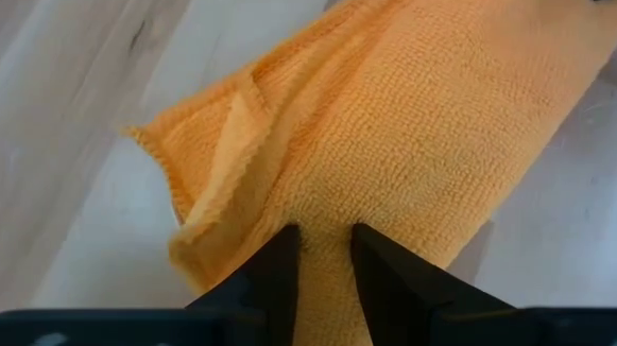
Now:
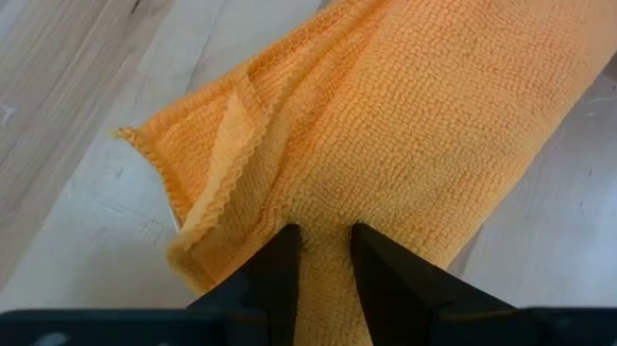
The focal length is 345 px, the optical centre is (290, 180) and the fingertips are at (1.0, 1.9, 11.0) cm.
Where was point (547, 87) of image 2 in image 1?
[543, 93]
